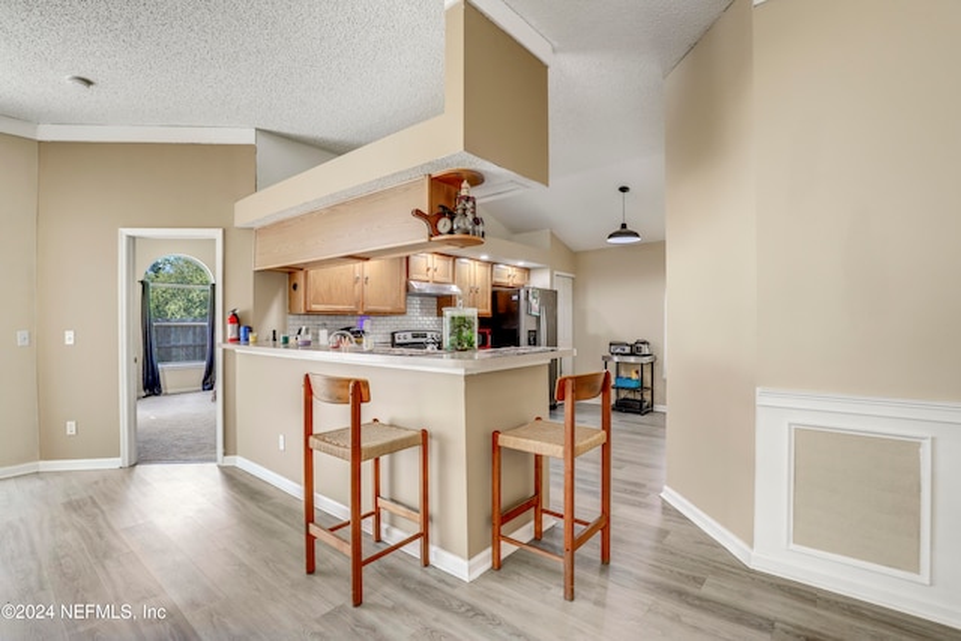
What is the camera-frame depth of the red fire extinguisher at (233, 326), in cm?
395.5
